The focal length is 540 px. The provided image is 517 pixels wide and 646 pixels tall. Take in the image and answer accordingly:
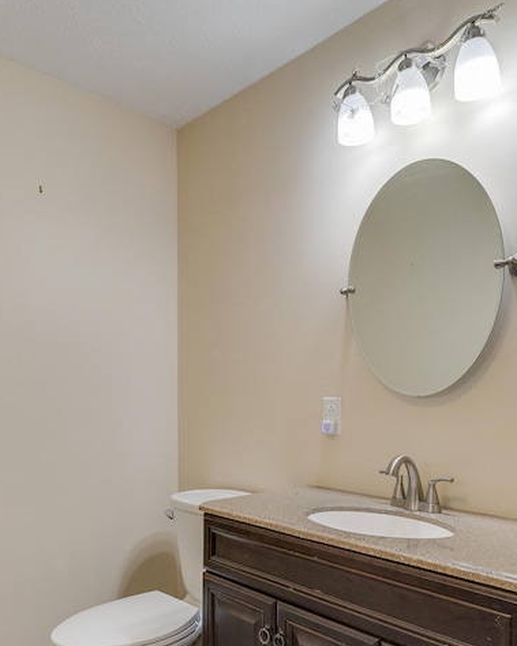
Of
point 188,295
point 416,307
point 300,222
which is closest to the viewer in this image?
point 416,307

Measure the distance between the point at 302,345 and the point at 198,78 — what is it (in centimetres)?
111

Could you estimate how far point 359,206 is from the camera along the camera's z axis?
1.83 meters

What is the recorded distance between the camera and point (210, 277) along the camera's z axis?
7.76 ft

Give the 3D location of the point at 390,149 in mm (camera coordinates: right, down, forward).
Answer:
(404, -515, 1764)

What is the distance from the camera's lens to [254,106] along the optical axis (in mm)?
2258

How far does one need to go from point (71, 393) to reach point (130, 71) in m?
1.23

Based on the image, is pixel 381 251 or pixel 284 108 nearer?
pixel 381 251

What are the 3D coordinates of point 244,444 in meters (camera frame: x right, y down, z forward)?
(-0.06, 0.50, 2.12)

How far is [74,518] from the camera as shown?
2064 millimetres

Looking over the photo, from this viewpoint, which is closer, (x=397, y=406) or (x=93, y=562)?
(x=397, y=406)

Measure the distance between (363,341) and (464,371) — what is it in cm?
35

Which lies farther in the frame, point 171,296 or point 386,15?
point 171,296

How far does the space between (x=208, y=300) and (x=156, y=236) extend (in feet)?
1.28

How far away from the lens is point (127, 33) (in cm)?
198

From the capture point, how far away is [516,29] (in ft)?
5.02

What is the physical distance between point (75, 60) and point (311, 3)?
2.87 feet

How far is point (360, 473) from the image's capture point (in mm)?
1699

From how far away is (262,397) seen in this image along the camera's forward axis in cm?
207

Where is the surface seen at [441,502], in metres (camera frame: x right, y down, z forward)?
(0.52, 0.52, 1.49)

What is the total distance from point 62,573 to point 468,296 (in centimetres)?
177

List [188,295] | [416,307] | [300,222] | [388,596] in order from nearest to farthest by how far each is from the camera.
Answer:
[388,596]
[416,307]
[300,222]
[188,295]

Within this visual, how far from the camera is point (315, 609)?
1.18 m
